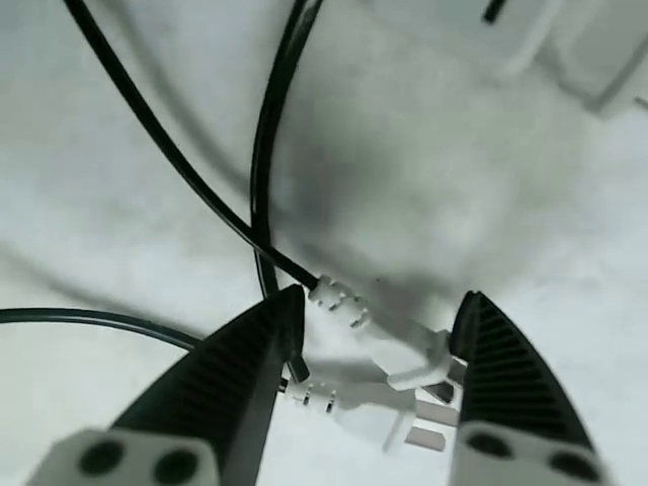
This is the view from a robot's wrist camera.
depth difference (the spot at <368, 417> farther than the spot at <140, 458>) ... 5.9 centimeters
depth difference (the spot at <620, 332> farther than the spot at <16, 51>) ... 2.9 centimeters
depth difference (the spot at <298, 468> farther than the spot at <147, 147>) ... 5.5 centimeters
the spot at <319, 169> distance to camera ... 11.5 centimeters
the spot at <16, 51> → the spot at <147, 147> length ... 3.5 centimeters
